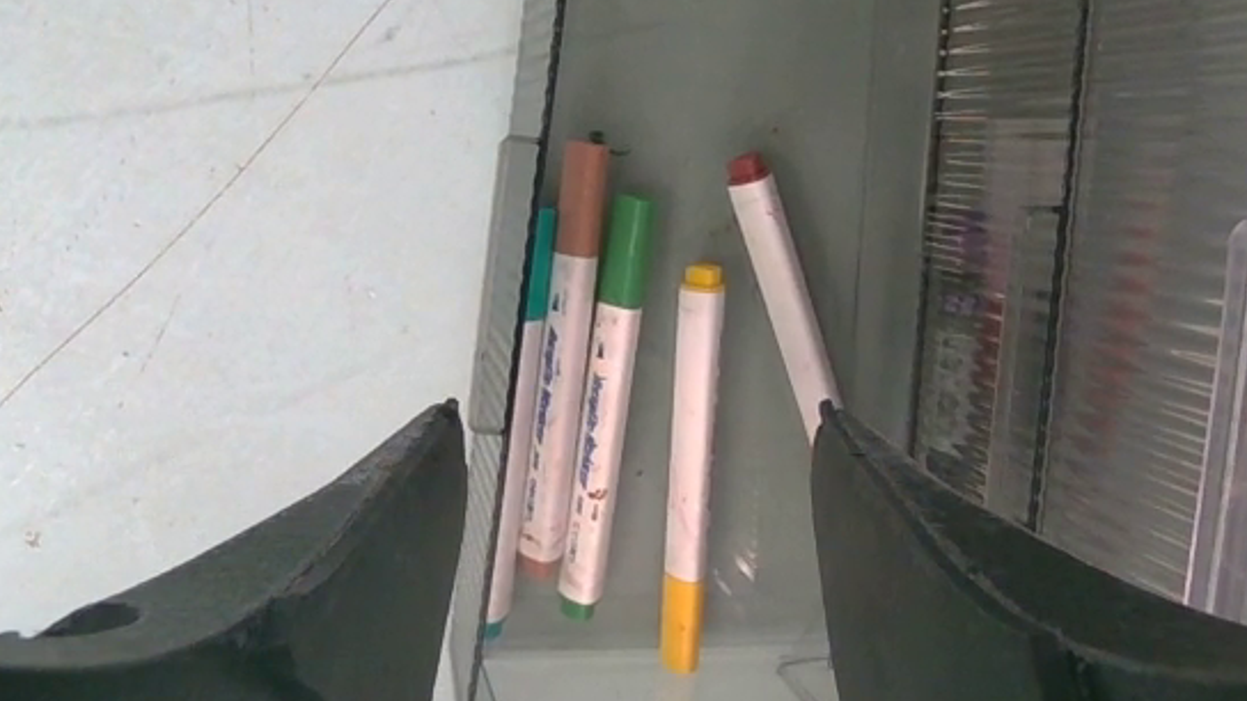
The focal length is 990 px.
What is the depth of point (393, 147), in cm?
26.4
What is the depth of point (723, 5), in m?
0.283
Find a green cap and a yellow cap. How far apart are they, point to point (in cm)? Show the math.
Green cap: pixel (629, 237), depth ≈ 27.0 cm
Yellow cap: pixel (677, 592), depth ≈ 29.7 cm
Gap across the image ≈ 10.6 cm
Depth gap = 29.7 - 27.0 = 2.7 cm
Straight-line distance = √(gap across the image² + depth gap²) = √(10.6² + 2.7²) = 10.9 cm
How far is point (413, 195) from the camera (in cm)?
26.8
